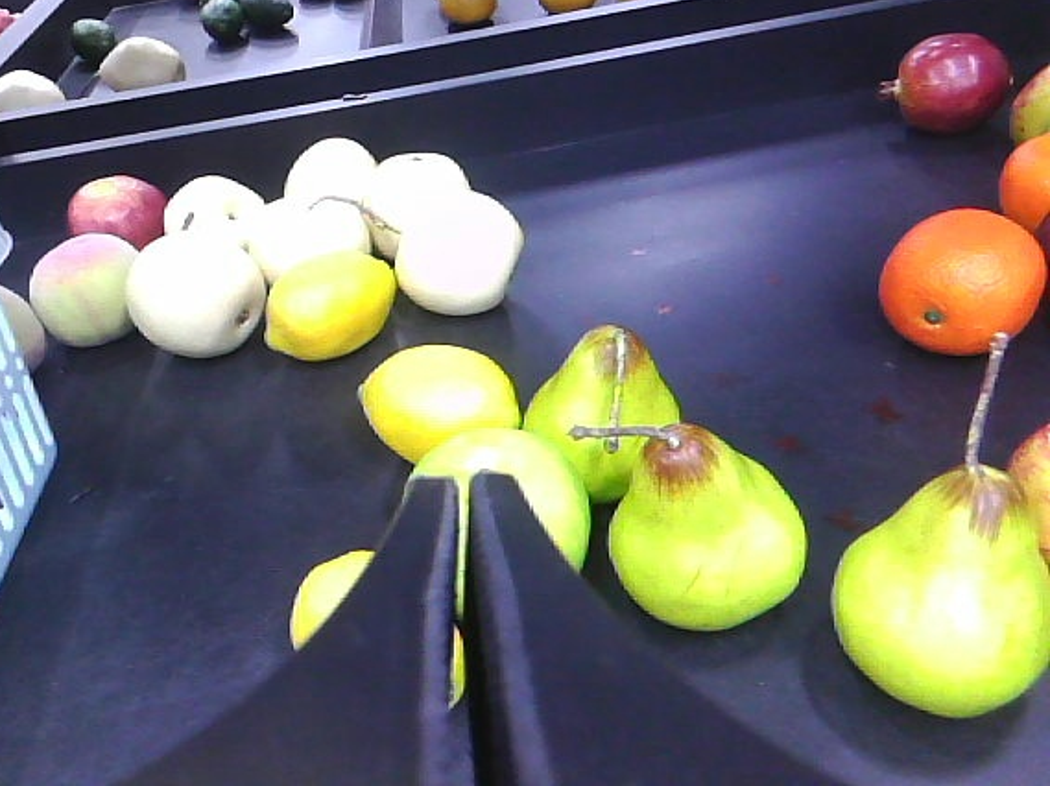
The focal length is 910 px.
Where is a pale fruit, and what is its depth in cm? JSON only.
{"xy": [436, 390], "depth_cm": 45.9}
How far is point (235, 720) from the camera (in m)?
0.066
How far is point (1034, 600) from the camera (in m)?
0.314
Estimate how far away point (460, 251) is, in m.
0.571
